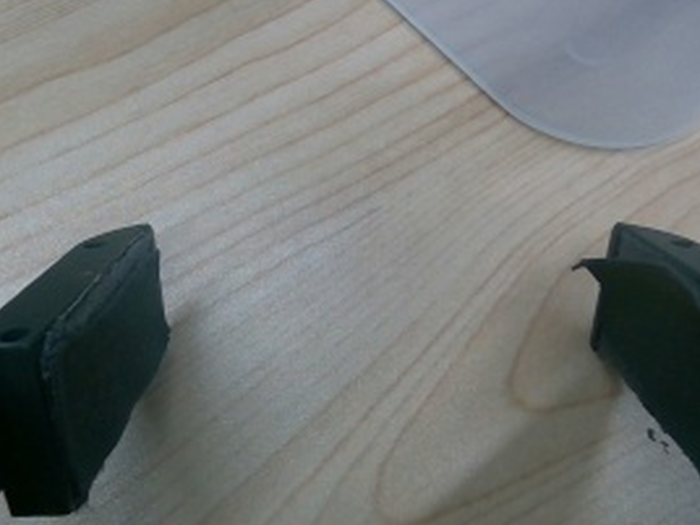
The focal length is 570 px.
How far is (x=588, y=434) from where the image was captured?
9.8 cm

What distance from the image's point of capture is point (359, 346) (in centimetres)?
10.3

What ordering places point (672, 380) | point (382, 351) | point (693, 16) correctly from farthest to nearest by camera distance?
point (693, 16) → point (382, 351) → point (672, 380)

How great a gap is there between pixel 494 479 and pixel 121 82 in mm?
112

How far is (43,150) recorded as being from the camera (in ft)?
0.39

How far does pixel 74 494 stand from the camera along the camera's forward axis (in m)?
0.07

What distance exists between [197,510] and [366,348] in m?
0.04

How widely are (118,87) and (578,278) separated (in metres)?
0.10

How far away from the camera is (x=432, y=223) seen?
11.4 centimetres

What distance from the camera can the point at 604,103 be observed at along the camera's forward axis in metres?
0.13

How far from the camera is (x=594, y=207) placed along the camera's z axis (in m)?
0.12

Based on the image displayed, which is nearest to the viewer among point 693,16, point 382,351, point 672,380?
point 672,380

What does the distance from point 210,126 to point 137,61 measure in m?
0.03

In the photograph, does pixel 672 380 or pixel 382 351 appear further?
pixel 382 351

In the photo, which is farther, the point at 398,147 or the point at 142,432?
the point at 398,147

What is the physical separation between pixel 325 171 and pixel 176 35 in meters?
0.05

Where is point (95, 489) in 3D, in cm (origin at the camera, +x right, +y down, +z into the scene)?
(-4.2, 3.7, 9.1)

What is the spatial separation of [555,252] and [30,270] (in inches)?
3.99

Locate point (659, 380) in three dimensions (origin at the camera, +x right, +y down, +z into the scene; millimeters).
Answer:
(45, 17, 81)

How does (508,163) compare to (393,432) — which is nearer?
(393,432)

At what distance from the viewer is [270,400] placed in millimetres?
98

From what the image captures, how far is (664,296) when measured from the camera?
7.9cm

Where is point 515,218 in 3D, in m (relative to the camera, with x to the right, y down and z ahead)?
(0.034, -0.009, 0.115)
